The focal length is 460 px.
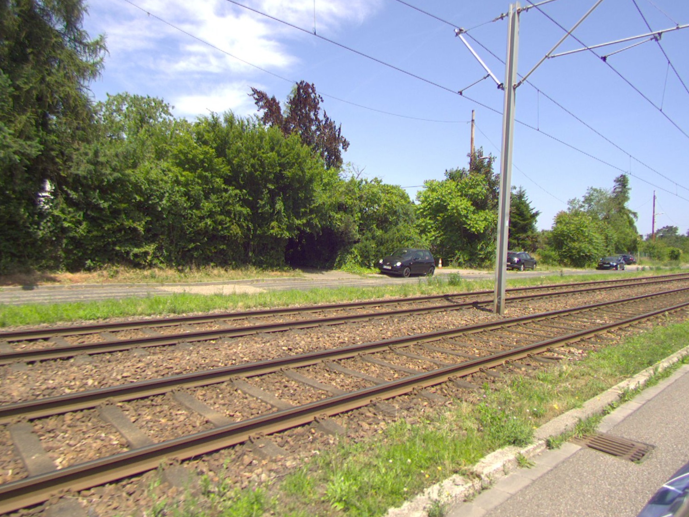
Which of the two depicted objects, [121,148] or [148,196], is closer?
[121,148]

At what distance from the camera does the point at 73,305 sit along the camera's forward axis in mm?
8617

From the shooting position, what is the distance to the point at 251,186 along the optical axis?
19.8m

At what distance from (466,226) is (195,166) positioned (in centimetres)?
2123

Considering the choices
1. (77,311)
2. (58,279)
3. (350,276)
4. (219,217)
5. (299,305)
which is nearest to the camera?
(77,311)

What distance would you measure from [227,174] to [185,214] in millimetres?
2707

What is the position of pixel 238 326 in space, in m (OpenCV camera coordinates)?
(-1.77, 1.09, 7.60)

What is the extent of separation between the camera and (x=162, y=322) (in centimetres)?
821

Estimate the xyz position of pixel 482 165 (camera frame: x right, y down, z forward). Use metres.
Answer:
(10.10, -6.63, 35.10)

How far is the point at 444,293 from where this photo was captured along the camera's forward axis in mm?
15958

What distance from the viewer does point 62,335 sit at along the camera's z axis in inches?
272

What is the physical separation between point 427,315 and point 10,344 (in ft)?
26.0

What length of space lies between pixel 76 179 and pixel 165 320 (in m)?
9.67

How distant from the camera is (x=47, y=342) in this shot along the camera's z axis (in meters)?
6.57

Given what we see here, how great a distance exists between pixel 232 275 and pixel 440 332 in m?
12.3

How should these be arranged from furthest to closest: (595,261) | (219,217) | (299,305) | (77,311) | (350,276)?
(595,261)
(350,276)
(219,217)
(299,305)
(77,311)

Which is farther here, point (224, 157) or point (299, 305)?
point (224, 157)

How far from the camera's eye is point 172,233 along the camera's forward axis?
17.4 meters

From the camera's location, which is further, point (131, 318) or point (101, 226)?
point (101, 226)

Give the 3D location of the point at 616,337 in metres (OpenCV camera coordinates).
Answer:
(5.04, 1.41, 9.08)

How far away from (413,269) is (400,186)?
604cm

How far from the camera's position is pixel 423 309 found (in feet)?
36.9

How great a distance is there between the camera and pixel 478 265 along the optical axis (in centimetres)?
3419
